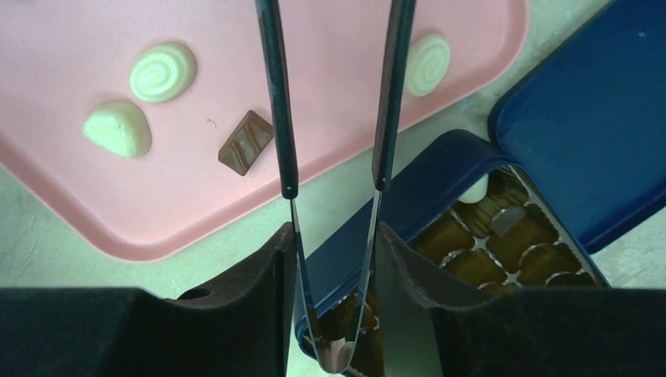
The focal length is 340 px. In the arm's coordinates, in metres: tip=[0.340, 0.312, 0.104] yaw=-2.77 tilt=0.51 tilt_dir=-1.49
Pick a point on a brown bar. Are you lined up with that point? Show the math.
Brown bar: at (250, 137)
Spot straight below the gripper: (317, 169)
Gap right in the picture: about -0.039 m
Gap up in the picture: about 0.024 m
Picture right, in the arm's axes = (cos(yaw), sin(yaw)) = (cos(-2.77), sin(-2.77)) = (-0.932, -0.363)
Picture up, in the arm's axes = (-sin(yaw), cos(yaw)) = (0.363, -0.932)
Move = gap right * picture right + gap up * picture up = -0.039 * (-0.932, -0.363) + 0.024 * (0.363, -0.932) = (0.045, -0.008) m
Goal = tip + move = (0.340, 0.312) + (0.045, -0.008) = (0.385, 0.304) m
Distance to move = sqrt(0.045^2 + (-0.008)^2) = 0.046 m
Lined up (within 0.02 m)? 0.046 >= 0.02, so no
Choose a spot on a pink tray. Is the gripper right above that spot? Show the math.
Pink tray: at (142, 204)
Spot straight below the gripper: (317, 169)
Gap right in the picture: about -0.114 m
Gap up in the picture: about -0.021 m
Picture right, in the arm's axes = (cos(yaw), sin(yaw)) = (cos(-2.77), sin(-2.77)) = (-0.932, -0.363)
Picture up, in the arm's axes = (-sin(yaw), cos(yaw)) = (0.363, -0.932)
Move = gap right * picture right + gap up * picture up = -0.114 * (-0.932, -0.363) + (-0.021) * (0.363, -0.932) = (0.099, 0.061) m
Goal = tip + move = (0.340, 0.312) + (0.099, 0.061) = (0.439, 0.373) m
Distance to move = sqrt(0.099^2 + 0.061^2) = 0.116 m
Lined up (within 0.02 m)? 0.116 >= 0.02, so no
